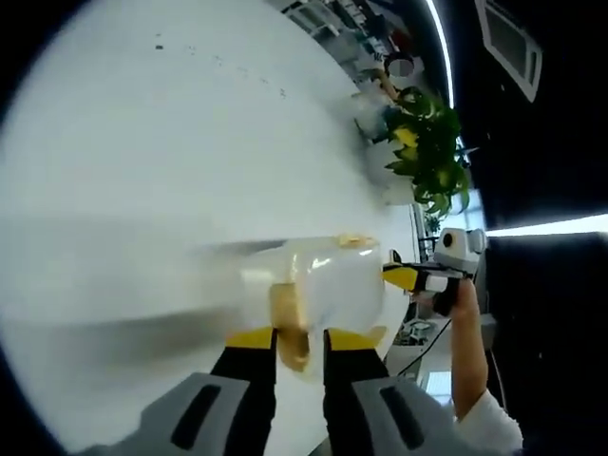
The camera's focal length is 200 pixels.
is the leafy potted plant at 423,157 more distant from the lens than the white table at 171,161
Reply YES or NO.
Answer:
YES
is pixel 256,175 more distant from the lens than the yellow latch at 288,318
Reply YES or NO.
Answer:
YES
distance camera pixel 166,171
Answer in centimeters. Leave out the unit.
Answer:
12.3
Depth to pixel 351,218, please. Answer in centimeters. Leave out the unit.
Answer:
37.6
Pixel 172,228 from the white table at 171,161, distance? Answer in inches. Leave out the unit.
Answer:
2.1
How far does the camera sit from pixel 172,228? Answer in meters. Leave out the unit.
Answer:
0.123
